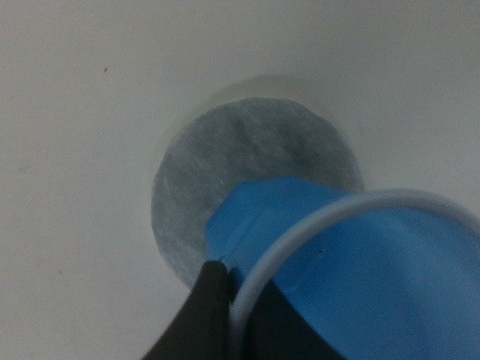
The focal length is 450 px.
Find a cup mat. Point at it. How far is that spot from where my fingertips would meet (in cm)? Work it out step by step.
Where the fingertips would meet: pixel (238, 291), depth ≈ 11.9 cm
Cup mat: pixel (243, 171), depth ≈ 19.3 cm
Forward = object depth - fingertip depth = 19.3 - 11.9 = 7.4 cm
Right of the fingertips ≈ 0.5 cm
Down from the fingertips ≈ -3.3 cm
Straight-line distance = √(forward² + right² + down²) = √(7.4² + 0.5² + (-3.3)²) = 8.1 cm
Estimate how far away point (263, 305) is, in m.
0.091
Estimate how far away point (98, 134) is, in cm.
18.7
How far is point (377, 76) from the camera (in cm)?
19.6
